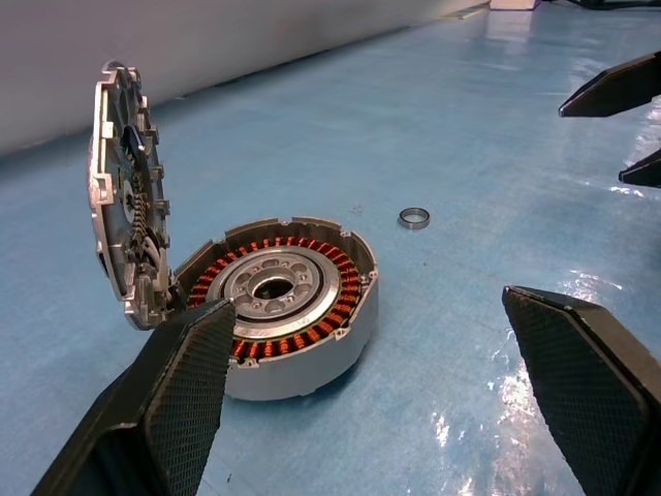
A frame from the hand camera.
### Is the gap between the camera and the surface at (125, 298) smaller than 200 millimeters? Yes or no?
yes

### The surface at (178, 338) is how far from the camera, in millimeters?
76 millimeters

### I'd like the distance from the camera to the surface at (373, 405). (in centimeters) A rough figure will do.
15 centimeters

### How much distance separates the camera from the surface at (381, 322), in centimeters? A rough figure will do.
19 centimeters

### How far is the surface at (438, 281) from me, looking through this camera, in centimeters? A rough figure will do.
21 centimeters

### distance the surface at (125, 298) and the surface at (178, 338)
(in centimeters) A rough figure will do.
5 centimeters

